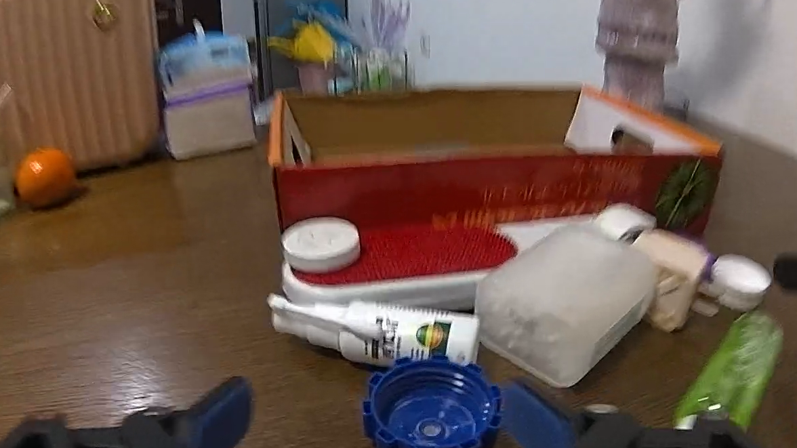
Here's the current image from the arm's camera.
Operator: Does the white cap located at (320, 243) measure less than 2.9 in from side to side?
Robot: yes
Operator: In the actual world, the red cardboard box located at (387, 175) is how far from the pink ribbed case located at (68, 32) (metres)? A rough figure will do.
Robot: 0.40 m
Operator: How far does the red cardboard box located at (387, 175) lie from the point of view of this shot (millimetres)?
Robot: 278 mm
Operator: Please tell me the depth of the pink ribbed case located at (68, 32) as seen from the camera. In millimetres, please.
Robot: 407 mm
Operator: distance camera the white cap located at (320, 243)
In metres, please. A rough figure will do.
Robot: 0.26 m
